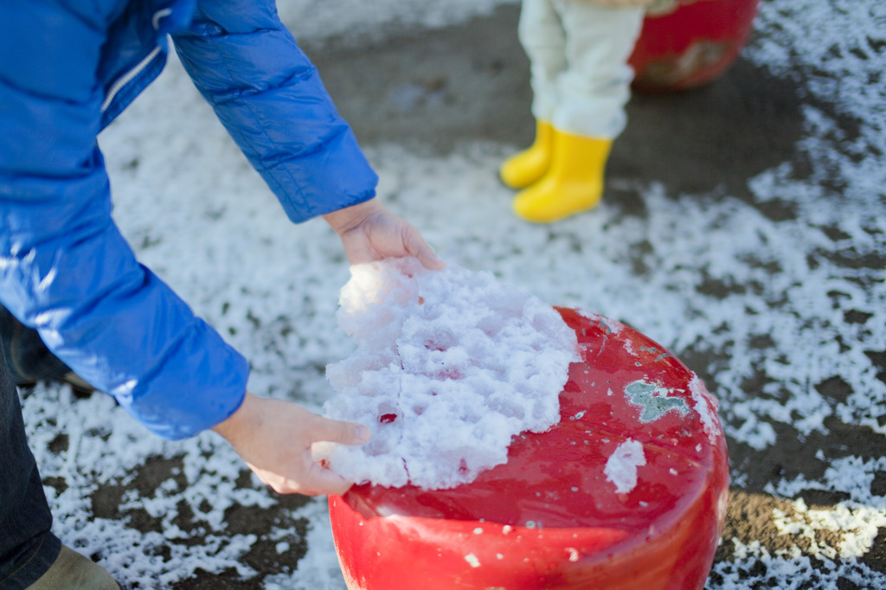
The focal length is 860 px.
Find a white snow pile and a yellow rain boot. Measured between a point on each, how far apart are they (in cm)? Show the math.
White snow pile: pixel (442, 373), depth ≈ 73.3 cm
Yellow rain boot: pixel (566, 180), depth ≈ 130.5 cm
Gap in the image plane ≈ 30.4 cm
Depth gap = 130.5 − 73.3 = 57.2 cm
Straight-line distance = √(gap in the image plane² + depth gap²) = √(30.4² + 57.2²) = 64.8 cm
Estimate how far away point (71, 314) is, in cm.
58.9
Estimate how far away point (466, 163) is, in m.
1.429
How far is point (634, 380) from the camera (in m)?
0.730
